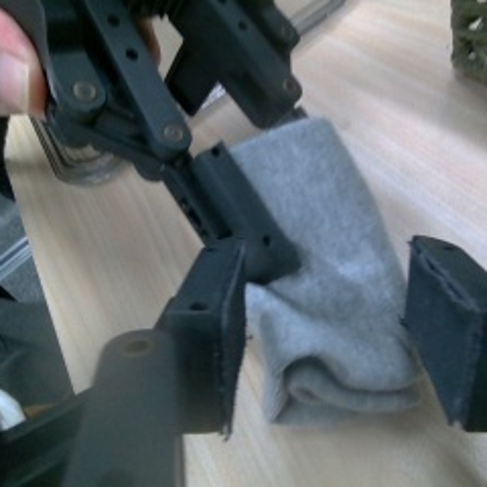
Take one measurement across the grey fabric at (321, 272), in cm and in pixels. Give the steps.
True span ≈ 8.4 cm
Edge pixels: (297, 123), (346, 417)
Apparent span = √((346 − 297)² + (417 − 123)²) = 298 px
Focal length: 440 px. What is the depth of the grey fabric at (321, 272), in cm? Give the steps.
Distance from the camera = focal length × true span / apparent span = 440 × 8.4 / 298 = 12.4 cm
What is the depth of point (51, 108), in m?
0.108
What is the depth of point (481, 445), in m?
0.112
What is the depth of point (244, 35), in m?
0.136
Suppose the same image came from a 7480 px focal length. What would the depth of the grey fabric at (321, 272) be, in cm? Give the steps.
Distance from the camera = focal length × true span / apparent span = 7480 × 8.4 / 298 = 210.8 cm
